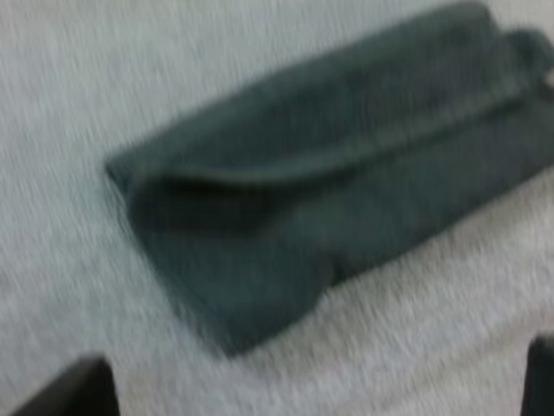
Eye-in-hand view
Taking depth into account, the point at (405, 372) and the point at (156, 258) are 14.4 cm apart.
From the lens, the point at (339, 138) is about 39.1 cm away.
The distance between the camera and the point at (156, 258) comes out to 33.5 cm.
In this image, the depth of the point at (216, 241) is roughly 34.7 cm.
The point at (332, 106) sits 39.8 cm from the camera.
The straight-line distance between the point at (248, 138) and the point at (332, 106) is 5.9 cm.
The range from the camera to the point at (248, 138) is 37.3 cm.
